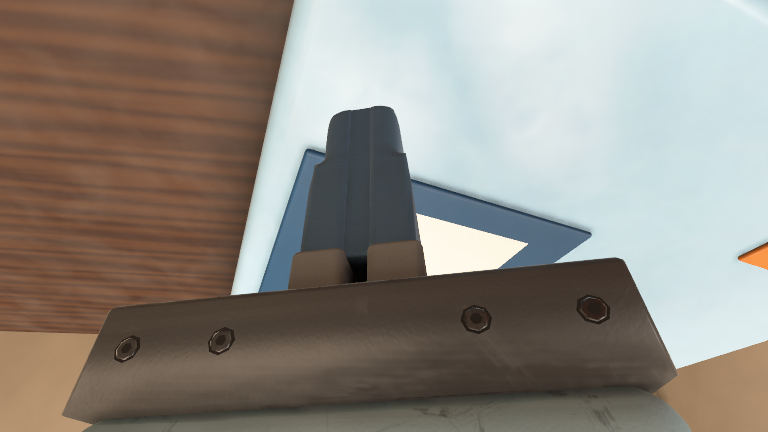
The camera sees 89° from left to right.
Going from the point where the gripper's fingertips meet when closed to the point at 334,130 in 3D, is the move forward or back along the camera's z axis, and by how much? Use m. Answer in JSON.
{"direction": "back", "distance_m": 0.020}

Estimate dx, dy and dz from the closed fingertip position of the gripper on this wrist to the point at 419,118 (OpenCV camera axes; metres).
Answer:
(0.020, -0.024, 0.046)

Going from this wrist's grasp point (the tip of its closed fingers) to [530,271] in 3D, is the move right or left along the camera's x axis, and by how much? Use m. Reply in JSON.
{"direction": "right", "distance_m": 0.028}

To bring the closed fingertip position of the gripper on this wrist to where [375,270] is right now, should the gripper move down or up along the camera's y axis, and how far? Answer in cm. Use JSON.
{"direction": "down", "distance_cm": 3.1}

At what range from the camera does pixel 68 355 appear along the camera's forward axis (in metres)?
1.816

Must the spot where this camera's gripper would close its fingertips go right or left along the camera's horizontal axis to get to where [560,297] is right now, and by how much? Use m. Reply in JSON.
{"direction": "right", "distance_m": 0.032}

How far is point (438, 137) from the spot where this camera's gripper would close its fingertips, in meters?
0.064

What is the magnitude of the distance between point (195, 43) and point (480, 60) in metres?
0.149

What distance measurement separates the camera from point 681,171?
20.1cm

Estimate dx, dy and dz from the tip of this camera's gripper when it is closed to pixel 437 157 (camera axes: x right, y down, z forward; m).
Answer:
(0.030, -0.009, 0.065)

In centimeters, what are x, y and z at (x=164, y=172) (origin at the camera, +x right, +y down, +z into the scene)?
(-15.6, -3.1, 27.7)

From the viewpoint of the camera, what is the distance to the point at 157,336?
7.0 centimetres

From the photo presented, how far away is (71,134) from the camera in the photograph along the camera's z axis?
25.1 centimetres

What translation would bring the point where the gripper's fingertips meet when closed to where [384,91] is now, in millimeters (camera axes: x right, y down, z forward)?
(4, -32, 35)

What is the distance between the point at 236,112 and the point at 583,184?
20.4 cm

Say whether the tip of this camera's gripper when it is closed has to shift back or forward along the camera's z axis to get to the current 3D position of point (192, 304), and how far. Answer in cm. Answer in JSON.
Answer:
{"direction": "back", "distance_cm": 5.7}

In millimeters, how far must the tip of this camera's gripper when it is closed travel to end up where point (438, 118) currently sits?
59

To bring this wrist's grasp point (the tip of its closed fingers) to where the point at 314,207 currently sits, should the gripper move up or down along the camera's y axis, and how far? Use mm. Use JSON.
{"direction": "down", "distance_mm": 18}

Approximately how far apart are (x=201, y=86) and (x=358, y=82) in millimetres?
114

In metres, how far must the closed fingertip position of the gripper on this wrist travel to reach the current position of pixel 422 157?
0.069
